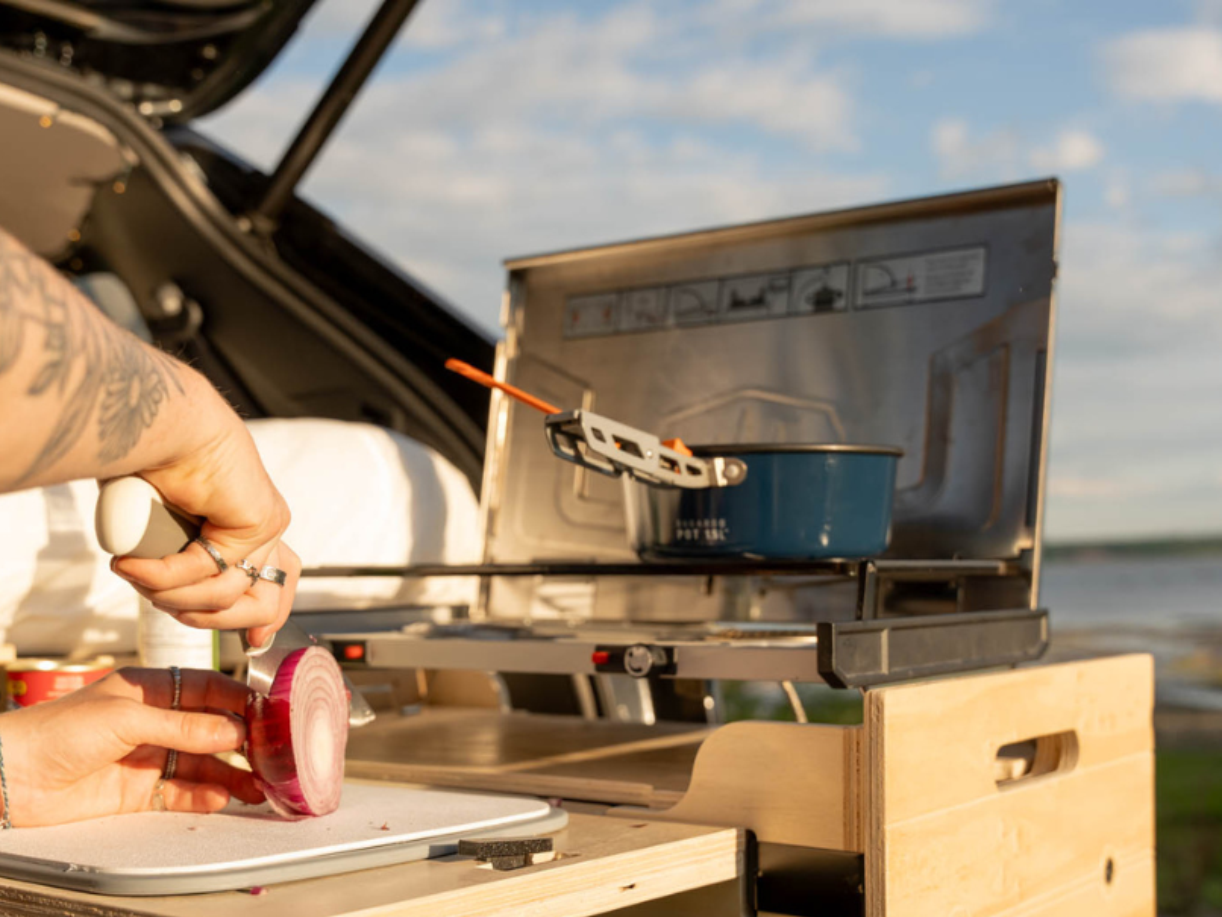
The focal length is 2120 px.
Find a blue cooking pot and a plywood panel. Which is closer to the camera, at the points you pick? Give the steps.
Blue cooking pot: at (770, 503), depth ~ 134.3 cm
Plywood panel: at (323, 910), depth ~ 88.2 cm
Compare the depths: 88.2 < 134.3
Closer: plywood panel
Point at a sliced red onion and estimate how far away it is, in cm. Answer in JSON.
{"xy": [299, 735], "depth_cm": 105.8}
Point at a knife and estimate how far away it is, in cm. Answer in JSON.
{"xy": [175, 531], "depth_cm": 91.5}
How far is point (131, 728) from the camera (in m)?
1.07
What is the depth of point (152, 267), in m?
2.03
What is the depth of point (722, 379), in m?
1.69
